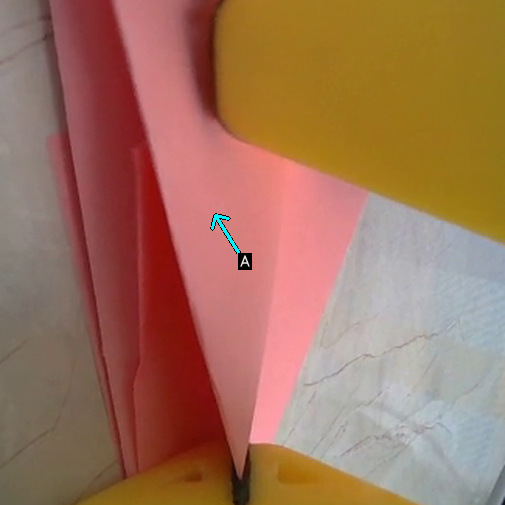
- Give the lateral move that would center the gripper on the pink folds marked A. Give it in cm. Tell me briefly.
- Estimate: 0.3 cm to the left.
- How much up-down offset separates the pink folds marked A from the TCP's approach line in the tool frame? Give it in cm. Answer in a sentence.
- Jog 4.2 cm up.
